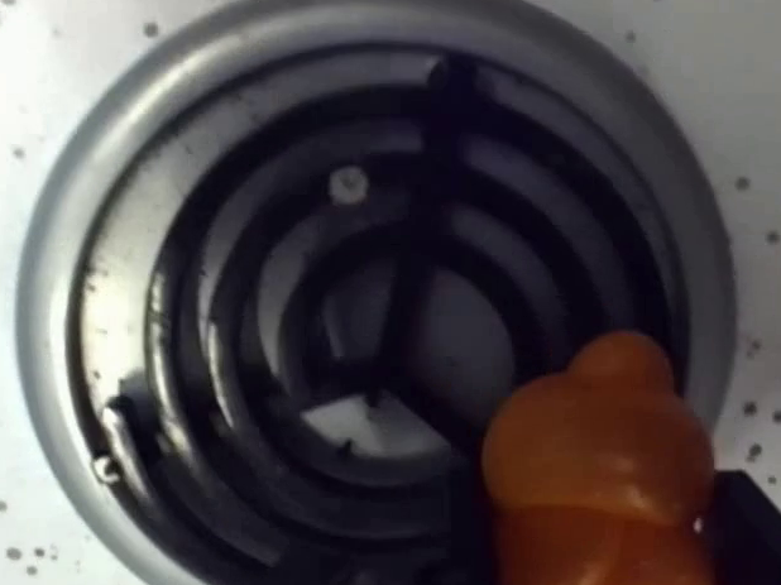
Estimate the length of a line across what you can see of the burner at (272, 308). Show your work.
True size: about 12.9 cm
Endpoints: (36, 422), (667, 118)
Size in the image = sqrt((667 - 36)^2 + (422 - 118)^2) = 700 px
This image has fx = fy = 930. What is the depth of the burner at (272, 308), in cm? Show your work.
Depth = focal length * true size / size in the image = 930 * 12.9 / 700 = 17.1 cm
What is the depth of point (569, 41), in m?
0.160
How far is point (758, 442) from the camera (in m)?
0.199
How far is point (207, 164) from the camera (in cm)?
16.0
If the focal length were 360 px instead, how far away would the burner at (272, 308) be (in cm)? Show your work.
Depth = focal length * true size / size in the image = 360 * 12.9 / 700 = 6.6 cm
